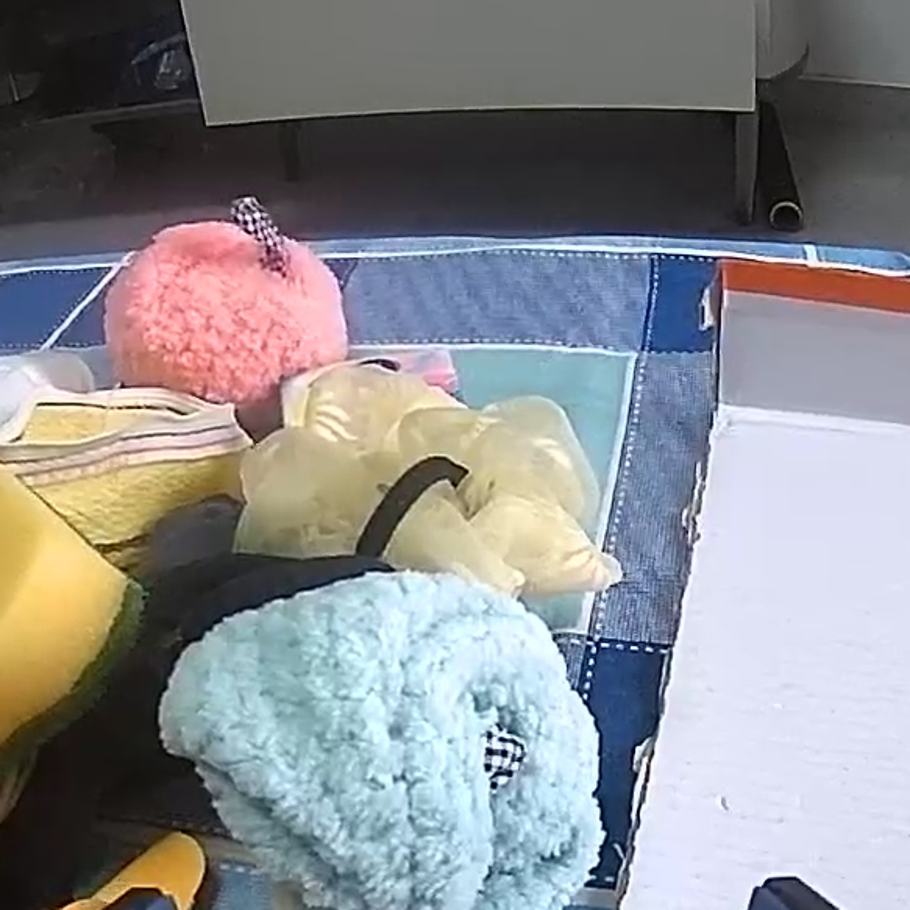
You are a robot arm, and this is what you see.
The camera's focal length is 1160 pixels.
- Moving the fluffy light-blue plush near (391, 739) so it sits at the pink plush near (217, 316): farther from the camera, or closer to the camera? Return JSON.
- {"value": "farther"}
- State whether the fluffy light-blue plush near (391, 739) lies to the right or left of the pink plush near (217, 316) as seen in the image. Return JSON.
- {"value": "right"}
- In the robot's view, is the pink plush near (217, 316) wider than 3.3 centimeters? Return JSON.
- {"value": true}
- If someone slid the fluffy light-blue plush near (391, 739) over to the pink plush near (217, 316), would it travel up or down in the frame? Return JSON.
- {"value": "up"}
